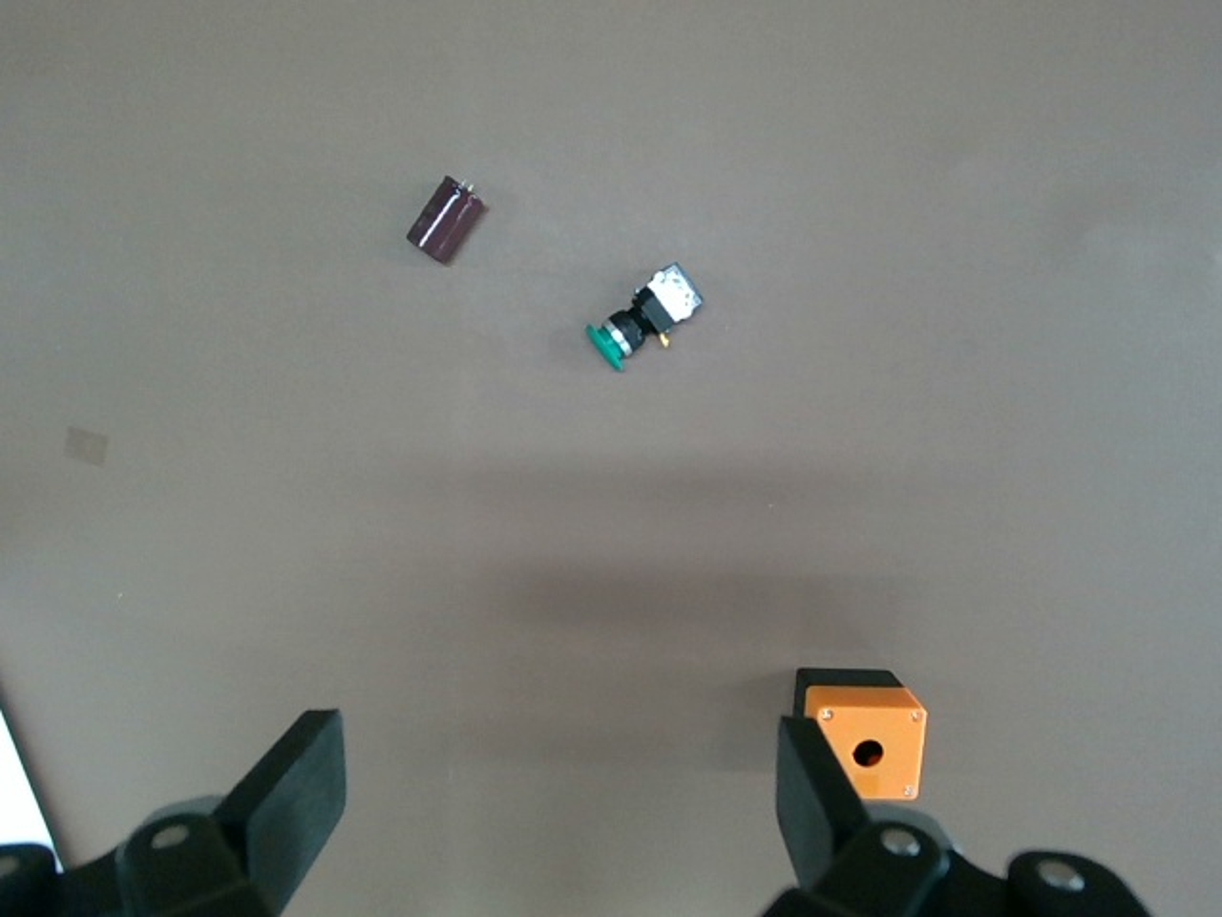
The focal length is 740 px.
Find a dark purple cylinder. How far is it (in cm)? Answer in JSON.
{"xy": [447, 216], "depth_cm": 49.6}
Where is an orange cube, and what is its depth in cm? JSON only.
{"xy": [869, 736], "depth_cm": 52.3}
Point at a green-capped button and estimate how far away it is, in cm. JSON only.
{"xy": [638, 325], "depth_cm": 51.0}
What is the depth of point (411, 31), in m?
0.50
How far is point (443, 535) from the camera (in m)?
0.56
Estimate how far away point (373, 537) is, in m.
0.56
